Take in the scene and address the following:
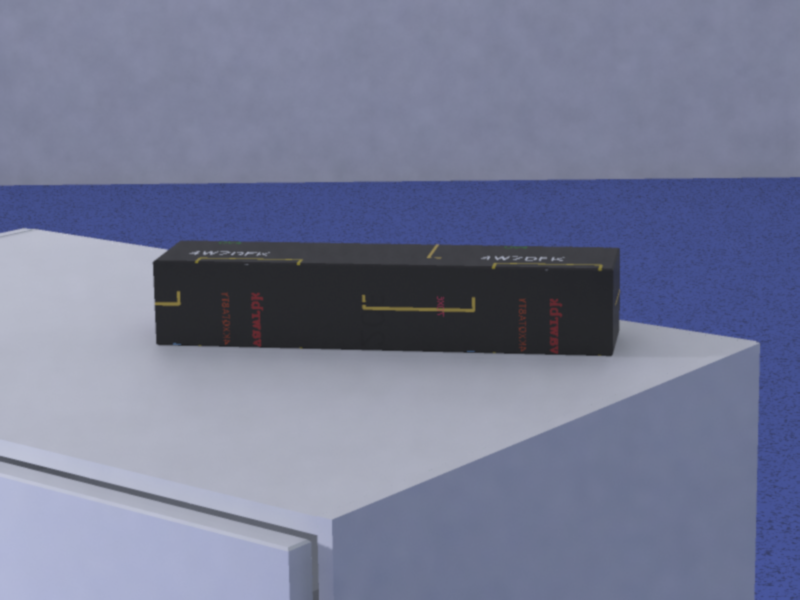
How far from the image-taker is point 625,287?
3.648m

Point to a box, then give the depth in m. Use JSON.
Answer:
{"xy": [389, 297], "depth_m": 0.951}

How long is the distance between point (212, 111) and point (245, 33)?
0.605 feet

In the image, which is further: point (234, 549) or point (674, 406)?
point (674, 406)

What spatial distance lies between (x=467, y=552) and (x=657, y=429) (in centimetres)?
13.4

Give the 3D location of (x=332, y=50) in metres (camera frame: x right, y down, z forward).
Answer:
(-0.145, -0.536, 4.643)

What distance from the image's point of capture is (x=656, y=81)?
4.634 meters

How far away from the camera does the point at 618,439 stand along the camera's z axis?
873mm

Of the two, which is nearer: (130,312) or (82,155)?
(130,312)

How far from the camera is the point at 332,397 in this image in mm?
884

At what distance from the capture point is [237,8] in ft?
15.190

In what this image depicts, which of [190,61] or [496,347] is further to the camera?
[190,61]

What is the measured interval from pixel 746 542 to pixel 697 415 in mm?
83

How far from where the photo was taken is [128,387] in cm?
90.4

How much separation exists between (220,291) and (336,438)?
15.7 cm

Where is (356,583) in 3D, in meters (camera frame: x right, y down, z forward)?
(-0.015, 0.098, 0.747)

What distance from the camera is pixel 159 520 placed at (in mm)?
768

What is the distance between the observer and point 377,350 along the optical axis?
3.143 feet
